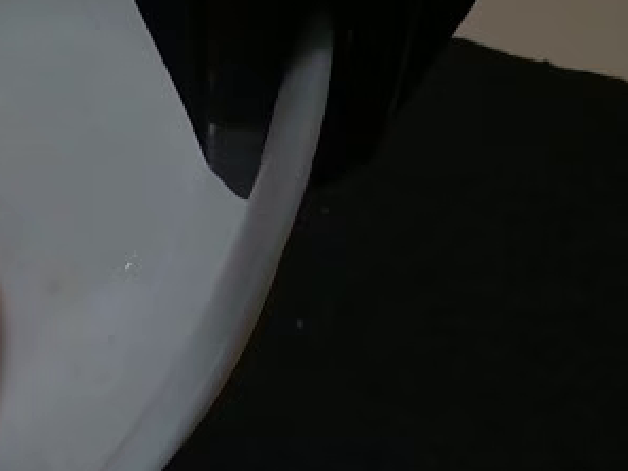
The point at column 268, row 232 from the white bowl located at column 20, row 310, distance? 2.8 inches
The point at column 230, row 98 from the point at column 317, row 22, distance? 0.4 inches
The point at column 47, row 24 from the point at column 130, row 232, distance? 1.9 inches
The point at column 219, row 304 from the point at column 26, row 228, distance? 2.8 inches
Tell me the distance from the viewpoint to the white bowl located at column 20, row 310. 5.1 inches
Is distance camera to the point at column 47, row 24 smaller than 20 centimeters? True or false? true
